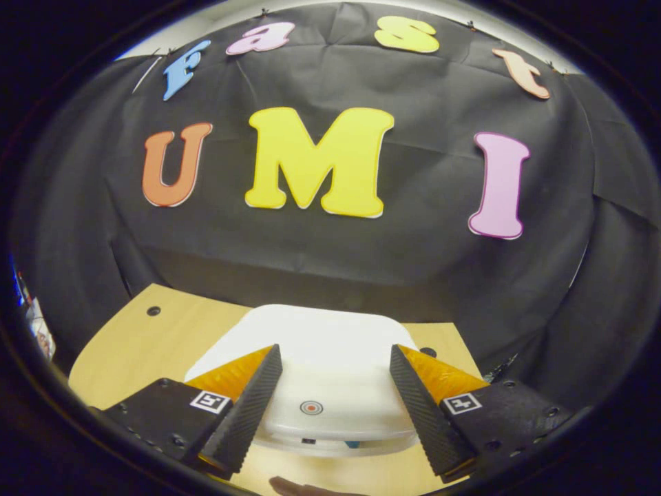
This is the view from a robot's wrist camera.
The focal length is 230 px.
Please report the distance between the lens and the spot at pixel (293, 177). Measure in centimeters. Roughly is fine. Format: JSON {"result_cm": 50}
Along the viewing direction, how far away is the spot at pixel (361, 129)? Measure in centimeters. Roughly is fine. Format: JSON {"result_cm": 44}
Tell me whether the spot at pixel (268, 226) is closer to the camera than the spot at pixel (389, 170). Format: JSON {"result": false}
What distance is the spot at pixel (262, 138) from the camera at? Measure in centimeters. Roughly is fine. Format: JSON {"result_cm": 47}
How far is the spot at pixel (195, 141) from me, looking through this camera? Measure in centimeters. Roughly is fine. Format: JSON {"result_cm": 48}
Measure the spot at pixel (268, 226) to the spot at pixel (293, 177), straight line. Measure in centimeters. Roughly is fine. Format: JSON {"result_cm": 16}
